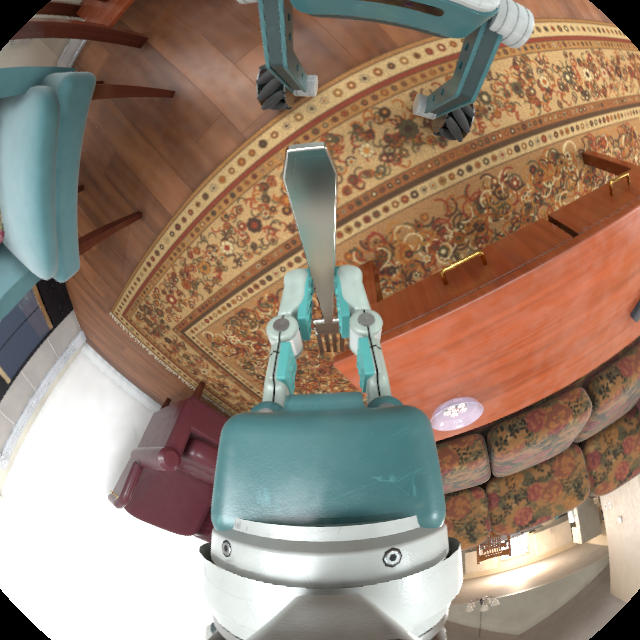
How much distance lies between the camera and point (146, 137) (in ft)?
1.77

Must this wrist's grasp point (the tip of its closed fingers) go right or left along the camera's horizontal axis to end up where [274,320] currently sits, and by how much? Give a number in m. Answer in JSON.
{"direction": "left", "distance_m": 0.020}

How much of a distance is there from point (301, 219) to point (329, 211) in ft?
0.04

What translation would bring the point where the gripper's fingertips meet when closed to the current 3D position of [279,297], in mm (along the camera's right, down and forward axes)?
(-149, -69, 785)

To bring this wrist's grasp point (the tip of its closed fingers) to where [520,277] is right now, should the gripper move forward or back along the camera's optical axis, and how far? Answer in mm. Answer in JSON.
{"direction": "forward", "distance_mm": 195}

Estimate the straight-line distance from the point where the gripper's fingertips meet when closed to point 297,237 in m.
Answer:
0.68

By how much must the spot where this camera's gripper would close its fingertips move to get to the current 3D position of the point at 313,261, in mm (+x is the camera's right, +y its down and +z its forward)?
(-5, -14, -9)

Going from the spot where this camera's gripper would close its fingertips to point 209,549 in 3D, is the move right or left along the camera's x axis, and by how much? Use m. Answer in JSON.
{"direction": "left", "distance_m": 0.034}

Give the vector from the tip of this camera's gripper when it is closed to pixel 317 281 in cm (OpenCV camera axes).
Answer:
(-0.3, -0.7, 0.5)

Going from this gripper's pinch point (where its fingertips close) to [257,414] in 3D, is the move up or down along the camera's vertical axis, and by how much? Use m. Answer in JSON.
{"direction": "down", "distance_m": 0.037}

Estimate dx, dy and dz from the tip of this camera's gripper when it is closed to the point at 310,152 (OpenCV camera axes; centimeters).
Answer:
(-0.5, -3.7, -5.6)

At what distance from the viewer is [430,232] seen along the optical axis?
688 mm

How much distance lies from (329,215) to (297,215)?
0.01m

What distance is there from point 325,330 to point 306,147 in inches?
5.24

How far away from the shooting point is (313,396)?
0.07m

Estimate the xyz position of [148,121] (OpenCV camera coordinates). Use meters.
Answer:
(-0.563, -0.651, 0.504)

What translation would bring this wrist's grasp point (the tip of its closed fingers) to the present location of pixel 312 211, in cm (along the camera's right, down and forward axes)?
(-0.5, -2.6, -3.5)

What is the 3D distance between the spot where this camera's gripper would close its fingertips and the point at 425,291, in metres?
0.41

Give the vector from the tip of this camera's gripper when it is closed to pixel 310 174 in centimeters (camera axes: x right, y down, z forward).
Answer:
(-0.5, -3.3, -4.9)

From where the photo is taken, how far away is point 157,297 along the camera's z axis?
96.6 cm
